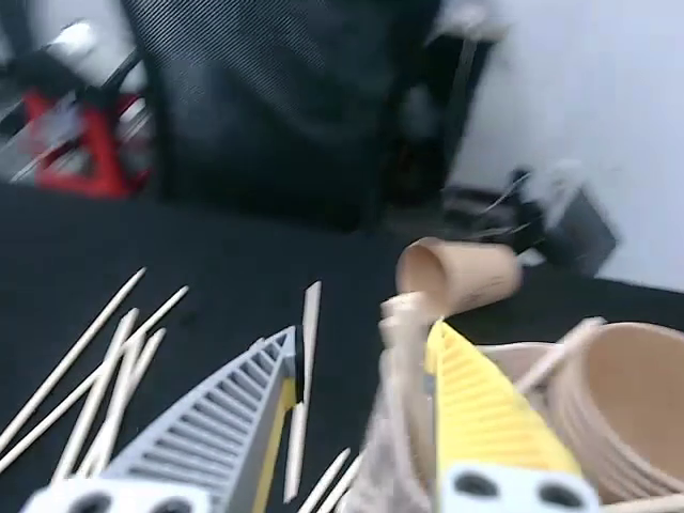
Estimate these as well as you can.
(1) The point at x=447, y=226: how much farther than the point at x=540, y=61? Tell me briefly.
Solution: Roughly 0.29 m.
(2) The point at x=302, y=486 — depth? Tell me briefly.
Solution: 0.31 m.
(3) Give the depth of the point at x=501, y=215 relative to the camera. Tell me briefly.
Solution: Close to 1.66 m.
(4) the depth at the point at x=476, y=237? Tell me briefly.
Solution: Estimated at 1.65 m.
